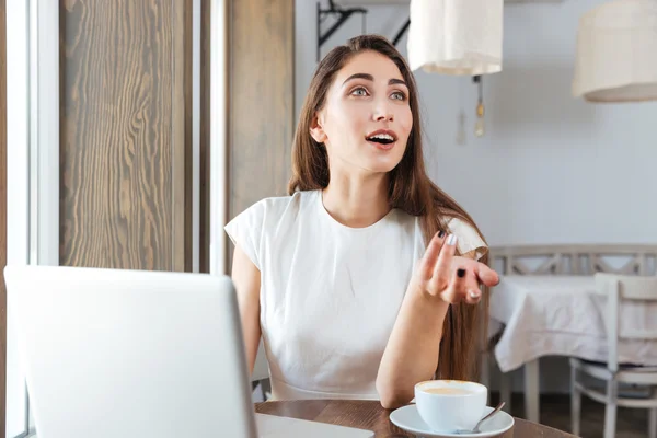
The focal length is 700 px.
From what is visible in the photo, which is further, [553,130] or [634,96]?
[553,130]

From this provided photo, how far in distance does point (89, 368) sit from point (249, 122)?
2085mm

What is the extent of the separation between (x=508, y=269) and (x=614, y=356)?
1.10 metres

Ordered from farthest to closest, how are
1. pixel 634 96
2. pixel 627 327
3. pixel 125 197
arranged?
1. pixel 634 96
2. pixel 627 327
3. pixel 125 197

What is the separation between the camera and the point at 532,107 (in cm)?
374

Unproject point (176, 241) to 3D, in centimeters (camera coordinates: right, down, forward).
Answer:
(-35, 5, 161)

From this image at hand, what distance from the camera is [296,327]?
121cm

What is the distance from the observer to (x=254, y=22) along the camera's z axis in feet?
8.64

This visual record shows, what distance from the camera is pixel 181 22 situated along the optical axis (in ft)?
5.14

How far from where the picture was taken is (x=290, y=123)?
2639 millimetres

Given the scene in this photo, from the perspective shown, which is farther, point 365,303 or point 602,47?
point 602,47

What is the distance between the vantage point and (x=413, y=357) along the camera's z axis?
39.5 inches

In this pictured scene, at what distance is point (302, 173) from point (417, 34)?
3.78 ft

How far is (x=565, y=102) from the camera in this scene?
373 centimetres

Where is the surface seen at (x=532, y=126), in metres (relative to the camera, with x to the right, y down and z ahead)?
(1.09, -0.49, 3.74)

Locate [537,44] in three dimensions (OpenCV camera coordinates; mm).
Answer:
(1103, -923, 3717)

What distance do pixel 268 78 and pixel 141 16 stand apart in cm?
119

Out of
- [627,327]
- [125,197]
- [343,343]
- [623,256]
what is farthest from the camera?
[623,256]

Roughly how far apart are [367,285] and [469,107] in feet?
8.79

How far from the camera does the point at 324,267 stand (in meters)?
1.27

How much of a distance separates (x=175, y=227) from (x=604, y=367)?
1836 mm

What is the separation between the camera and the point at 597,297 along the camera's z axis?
106 inches

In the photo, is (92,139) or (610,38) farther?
(610,38)
